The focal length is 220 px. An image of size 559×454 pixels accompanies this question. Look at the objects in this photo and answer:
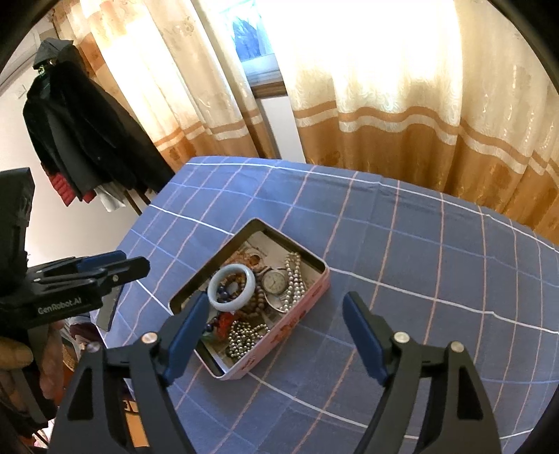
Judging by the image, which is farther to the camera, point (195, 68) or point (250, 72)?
point (250, 72)

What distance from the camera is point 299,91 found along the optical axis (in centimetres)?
55.3

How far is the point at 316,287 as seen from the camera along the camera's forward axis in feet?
0.816

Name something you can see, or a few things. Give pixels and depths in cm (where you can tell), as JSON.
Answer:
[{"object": "silver bead chain", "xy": [245, 337]}, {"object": "pale jade bangle", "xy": [231, 286]}, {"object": "pearl strand", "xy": [293, 279]}, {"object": "open pink tin", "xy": [316, 292], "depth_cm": 25.6}, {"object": "small watch", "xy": [275, 281], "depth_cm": 28.9}]

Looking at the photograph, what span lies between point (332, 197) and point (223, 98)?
0.575 meters

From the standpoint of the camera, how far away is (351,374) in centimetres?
20.7

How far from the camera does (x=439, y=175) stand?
0.532m

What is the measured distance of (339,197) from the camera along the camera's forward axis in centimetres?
36.0

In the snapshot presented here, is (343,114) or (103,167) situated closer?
(343,114)

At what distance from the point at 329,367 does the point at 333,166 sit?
2.489ft

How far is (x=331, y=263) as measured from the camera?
30.2 cm

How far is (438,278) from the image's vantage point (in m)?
0.231

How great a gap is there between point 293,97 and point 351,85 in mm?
200

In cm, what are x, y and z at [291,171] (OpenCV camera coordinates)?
(3.8, -13.9, 43.1)

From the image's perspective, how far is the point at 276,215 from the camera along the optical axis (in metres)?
0.382

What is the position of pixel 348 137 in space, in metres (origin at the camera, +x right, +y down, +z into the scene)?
(0.232, -0.311, 0.577)

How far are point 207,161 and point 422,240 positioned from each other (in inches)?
22.88

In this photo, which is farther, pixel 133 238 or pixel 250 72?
pixel 250 72
